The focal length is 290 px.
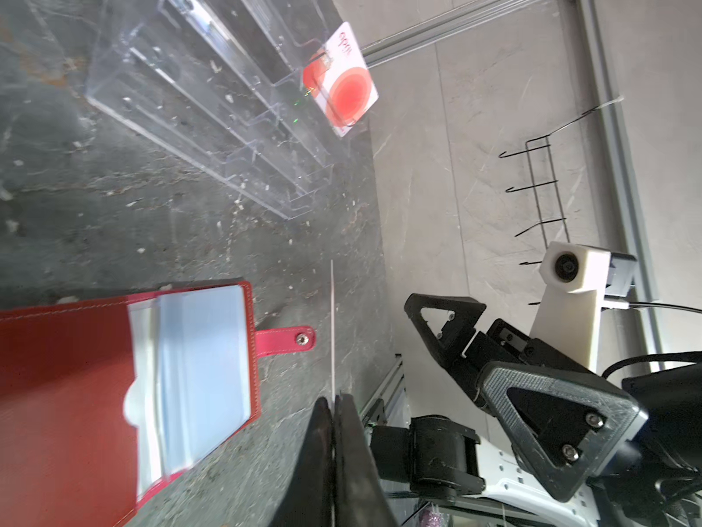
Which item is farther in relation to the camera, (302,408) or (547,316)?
(302,408)

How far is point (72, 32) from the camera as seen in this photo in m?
0.142

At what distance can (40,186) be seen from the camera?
126 millimetres

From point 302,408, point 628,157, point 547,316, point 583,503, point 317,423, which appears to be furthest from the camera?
point 628,157

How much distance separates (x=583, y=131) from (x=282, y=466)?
2.499 ft

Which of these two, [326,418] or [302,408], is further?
[302,408]

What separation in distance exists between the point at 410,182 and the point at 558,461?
0.647m

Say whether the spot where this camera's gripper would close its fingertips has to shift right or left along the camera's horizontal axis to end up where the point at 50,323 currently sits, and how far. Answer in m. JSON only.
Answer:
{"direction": "left", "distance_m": 0.122}

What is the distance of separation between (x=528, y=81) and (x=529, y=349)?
65.4 cm

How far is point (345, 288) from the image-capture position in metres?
0.464

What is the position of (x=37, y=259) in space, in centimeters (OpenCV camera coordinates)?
(-14.1, -0.2, 12.4)

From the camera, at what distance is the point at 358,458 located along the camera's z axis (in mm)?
69

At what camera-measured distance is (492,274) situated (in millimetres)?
687

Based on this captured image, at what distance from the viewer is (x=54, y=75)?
0.134 metres

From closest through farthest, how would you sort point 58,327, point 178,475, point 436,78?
point 58,327, point 178,475, point 436,78

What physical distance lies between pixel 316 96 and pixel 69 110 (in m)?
0.176

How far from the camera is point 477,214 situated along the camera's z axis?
2.284 ft

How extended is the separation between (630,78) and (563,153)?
0.166 m

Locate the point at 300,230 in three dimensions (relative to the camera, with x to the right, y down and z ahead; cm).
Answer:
(-6.2, -3.8, 34.9)

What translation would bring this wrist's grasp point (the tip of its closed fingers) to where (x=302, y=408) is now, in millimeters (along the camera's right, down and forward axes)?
(-46, 96, 220)

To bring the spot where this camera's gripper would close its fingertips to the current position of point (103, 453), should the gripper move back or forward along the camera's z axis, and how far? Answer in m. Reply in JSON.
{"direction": "forward", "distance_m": 0.040}

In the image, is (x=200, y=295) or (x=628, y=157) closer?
(x=200, y=295)

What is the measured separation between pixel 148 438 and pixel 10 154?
143 mm

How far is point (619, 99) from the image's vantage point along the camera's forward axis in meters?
0.577

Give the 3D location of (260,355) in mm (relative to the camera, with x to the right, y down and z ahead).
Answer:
(-79, 74, 255)

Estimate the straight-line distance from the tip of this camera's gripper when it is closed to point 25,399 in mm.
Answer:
123

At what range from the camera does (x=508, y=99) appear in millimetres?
669
